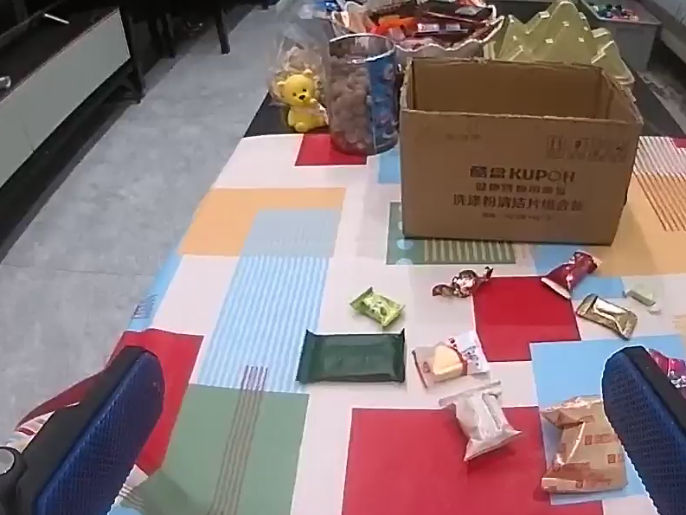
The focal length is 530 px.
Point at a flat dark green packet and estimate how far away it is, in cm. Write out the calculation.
Pixel: (353, 357)
Edges: (298, 358), (405, 357)
Size in pixels = √((405 - 298)² + (358 - 357)²) = 107 px
Actual size ≈ 9.2 cm
Distance = focal length · actual size / size in pixels = 530 · 9.2 / 107 = 45.6 cm
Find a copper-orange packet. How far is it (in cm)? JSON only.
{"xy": [582, 447], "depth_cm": 33.0}
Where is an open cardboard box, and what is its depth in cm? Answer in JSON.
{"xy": [520, 165], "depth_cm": 49.8}
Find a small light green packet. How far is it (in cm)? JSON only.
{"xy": [377, 305], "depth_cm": 48.2}
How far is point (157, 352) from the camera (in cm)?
45.7
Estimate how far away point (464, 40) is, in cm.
79.5
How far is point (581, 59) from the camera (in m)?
0.659
